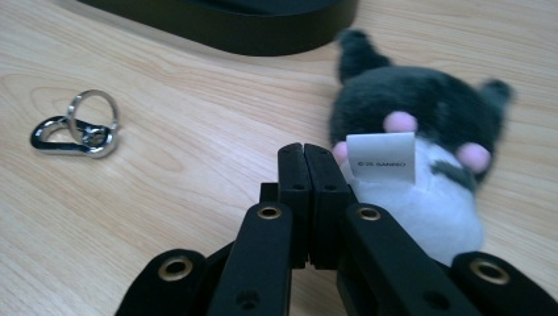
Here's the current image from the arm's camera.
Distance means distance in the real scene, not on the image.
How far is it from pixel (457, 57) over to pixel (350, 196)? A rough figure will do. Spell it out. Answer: seven inches
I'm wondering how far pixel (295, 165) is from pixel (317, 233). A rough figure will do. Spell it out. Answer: one inch
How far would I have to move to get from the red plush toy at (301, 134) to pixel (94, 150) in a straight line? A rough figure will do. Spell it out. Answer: no red plush toy in this image
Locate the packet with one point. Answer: not visible
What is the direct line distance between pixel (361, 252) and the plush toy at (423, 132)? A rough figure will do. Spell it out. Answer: three inches
